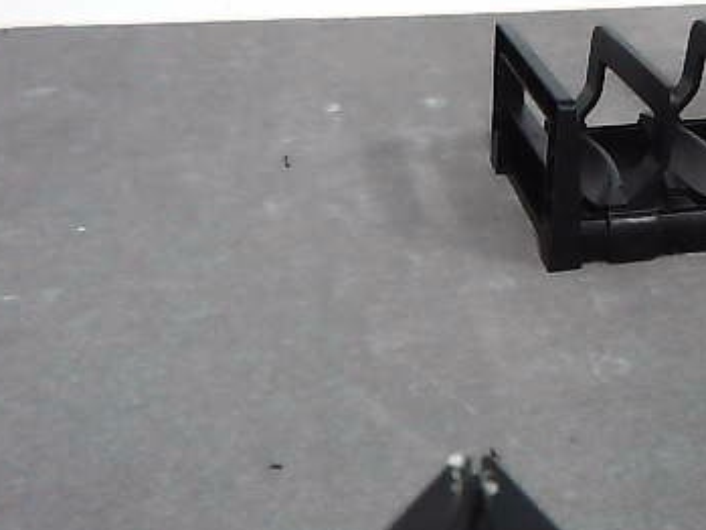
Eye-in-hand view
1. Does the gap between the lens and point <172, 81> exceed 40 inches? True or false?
False.
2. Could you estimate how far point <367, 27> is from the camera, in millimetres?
Approximately 725 millimetres.
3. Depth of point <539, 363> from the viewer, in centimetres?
Approximately 34.9 centimetres.
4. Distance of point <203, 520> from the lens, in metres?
Approximately 0.290 metres.
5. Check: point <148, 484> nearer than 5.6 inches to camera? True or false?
False.
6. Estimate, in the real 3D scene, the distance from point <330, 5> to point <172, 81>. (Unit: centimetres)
Approximately 18.2 centimetres.
